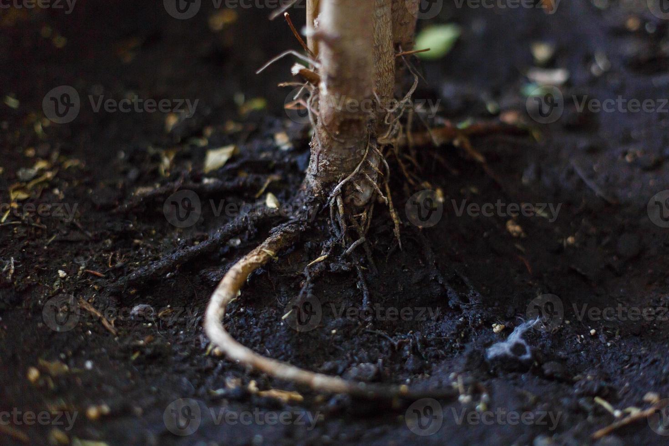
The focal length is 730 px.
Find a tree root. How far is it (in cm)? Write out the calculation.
Pixel: (274, 365)
Edges: (222, 279), (451, 395)
Span in pixels = sqrt((451 - 222)**2 + (395 - 279)**2) = 257 px
True span ~ 13.3 cm
Depth = focal length * true span / span in pixels = 730 * 13.3 / 257 = 37.8 cm
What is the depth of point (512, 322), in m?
0.438
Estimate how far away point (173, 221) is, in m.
0.481
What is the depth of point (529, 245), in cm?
48.9
